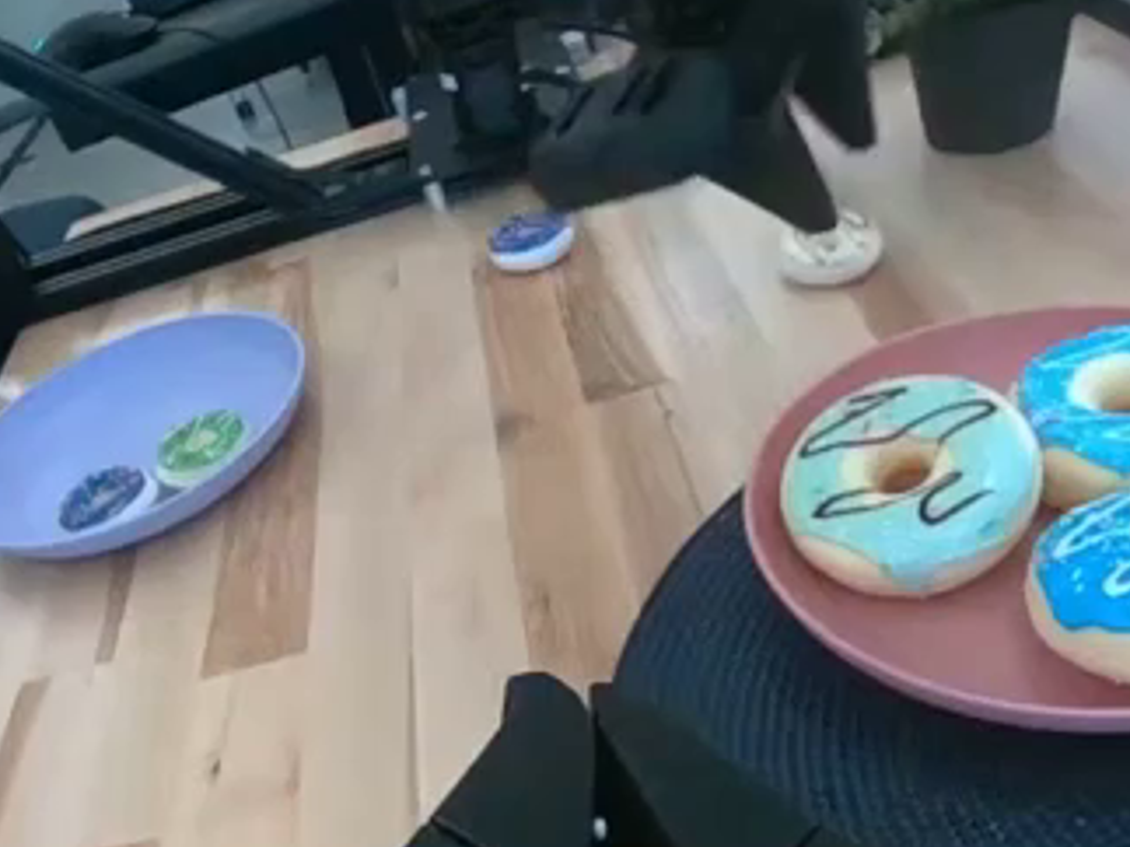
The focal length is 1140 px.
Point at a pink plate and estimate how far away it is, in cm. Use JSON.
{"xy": [949, 645], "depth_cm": 34.2}
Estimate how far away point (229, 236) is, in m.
0.768
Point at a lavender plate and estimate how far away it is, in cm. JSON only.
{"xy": [218, 362], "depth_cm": 62.6}
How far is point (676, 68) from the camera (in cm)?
28.8
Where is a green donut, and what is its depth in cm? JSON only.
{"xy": [204, 439], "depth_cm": 56.2}
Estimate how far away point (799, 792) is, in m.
0.328
